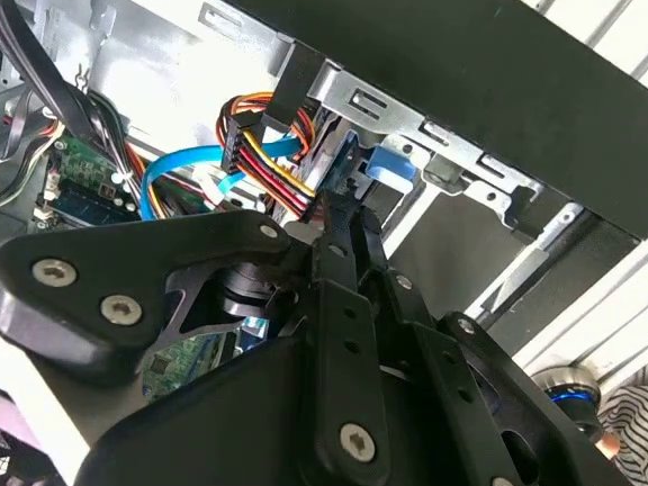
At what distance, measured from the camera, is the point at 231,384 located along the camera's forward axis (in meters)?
0.071

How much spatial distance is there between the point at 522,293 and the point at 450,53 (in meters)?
0.091

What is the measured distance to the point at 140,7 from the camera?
0.271 metres

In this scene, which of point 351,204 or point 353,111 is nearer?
point 353,111

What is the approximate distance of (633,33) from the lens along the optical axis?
0.923 ft

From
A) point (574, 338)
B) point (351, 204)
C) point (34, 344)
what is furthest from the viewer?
point (574, 338)

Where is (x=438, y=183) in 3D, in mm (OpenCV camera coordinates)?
(41, -21, 162)

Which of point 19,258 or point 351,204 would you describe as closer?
point 19,258

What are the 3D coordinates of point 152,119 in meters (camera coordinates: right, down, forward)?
(-0.120, -0.086, 0.308)

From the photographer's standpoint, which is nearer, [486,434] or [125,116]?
[486,434]

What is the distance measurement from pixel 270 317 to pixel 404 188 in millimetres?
70

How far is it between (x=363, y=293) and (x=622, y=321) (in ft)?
1.220

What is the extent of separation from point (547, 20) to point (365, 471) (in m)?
0.117

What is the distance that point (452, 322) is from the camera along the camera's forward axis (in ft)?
0.388

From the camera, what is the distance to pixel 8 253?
0.068m

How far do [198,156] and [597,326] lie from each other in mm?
385

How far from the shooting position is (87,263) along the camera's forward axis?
0.074 m

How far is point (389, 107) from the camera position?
0.133m

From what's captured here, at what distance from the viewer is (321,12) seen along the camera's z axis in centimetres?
11.6

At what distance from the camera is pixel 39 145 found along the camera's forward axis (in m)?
0.293

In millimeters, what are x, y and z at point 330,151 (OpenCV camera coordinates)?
(2, -34, 166)

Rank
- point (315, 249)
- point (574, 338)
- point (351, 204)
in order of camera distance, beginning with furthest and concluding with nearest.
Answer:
point (574, 338) → point (351, 204) → point (315, 249)

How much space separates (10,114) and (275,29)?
0.187 meters
